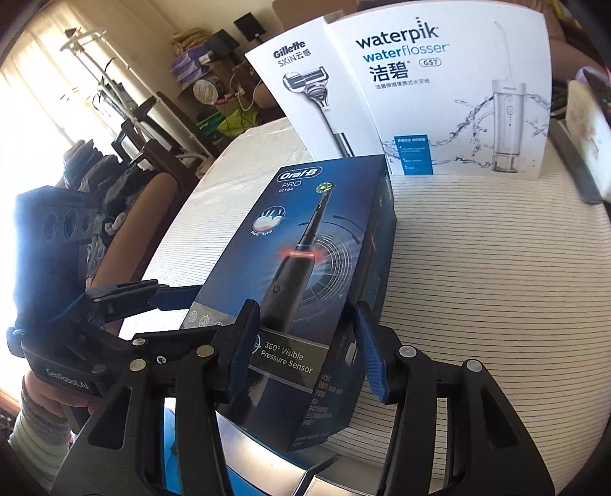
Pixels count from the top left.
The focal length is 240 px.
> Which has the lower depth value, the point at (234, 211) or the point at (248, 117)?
The point at (234, 211).
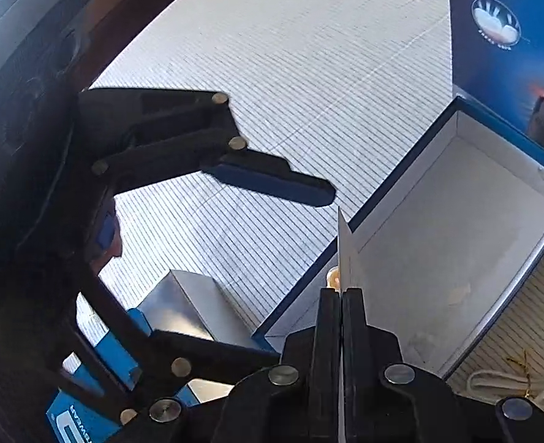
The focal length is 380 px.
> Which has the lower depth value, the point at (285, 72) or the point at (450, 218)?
The point at (450, 218).
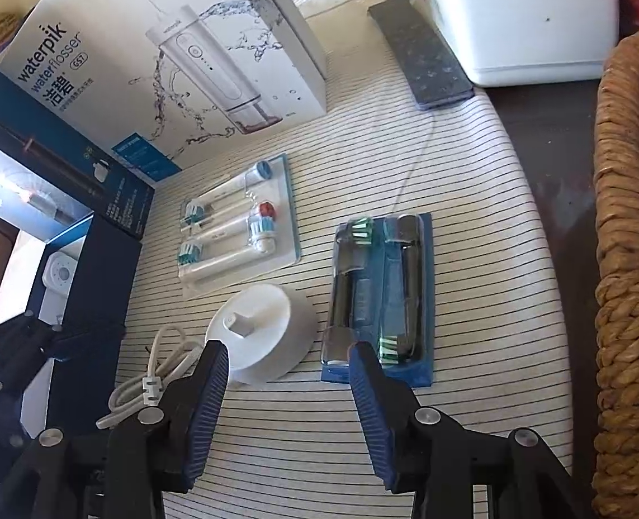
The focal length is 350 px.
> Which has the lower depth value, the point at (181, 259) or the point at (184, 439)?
The point at (184, 439).
